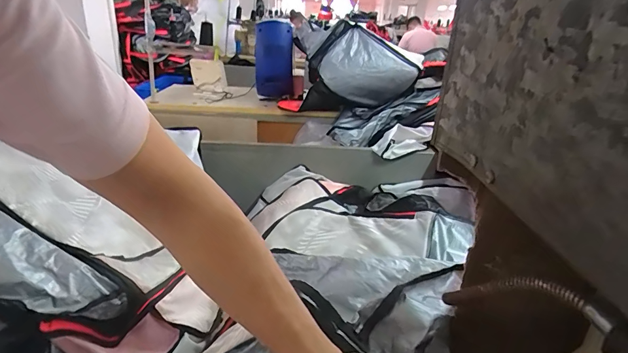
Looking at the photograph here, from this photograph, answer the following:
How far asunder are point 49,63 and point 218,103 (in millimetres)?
1534

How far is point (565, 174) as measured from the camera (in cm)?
17.5

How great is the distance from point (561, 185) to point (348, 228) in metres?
0.838

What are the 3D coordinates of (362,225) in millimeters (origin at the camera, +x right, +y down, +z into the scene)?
(129, 129, 986)

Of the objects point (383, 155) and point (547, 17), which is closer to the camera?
point (547, 17)

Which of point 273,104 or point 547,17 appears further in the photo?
point 273,104

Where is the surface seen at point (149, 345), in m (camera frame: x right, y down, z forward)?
(-0.293, 0.301, 0.662)

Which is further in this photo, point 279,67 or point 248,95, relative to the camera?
point 248,95

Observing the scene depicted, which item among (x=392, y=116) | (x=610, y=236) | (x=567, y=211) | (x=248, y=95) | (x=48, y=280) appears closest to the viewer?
(x=610, y=236)

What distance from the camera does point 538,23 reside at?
0.204 m

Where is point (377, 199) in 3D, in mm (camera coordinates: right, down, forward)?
(202, 71, 1178)

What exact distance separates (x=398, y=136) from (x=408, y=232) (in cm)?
50.6

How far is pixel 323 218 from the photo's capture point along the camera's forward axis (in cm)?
107.8

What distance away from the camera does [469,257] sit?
0.402 meters

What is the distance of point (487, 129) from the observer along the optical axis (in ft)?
0.824

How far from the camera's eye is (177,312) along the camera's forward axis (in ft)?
2.247

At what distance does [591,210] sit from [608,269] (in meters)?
0.026

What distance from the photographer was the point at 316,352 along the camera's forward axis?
31.9 cm

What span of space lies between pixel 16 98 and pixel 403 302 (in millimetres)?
403

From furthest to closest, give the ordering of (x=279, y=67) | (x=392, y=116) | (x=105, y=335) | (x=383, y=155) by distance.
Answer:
(x=279, y=67) → (x=392, y=116) → (x=383, y=155) → (x=105, y=335)

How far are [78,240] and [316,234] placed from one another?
1.836ft

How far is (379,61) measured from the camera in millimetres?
1361

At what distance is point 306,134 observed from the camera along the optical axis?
152.1 cm
